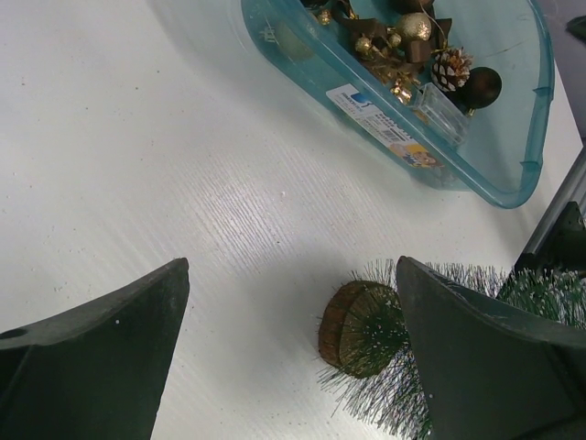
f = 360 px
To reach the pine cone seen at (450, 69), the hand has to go right.
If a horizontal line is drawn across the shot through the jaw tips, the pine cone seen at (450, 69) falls above it.
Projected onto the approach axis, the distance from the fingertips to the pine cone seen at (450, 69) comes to 29 cm.
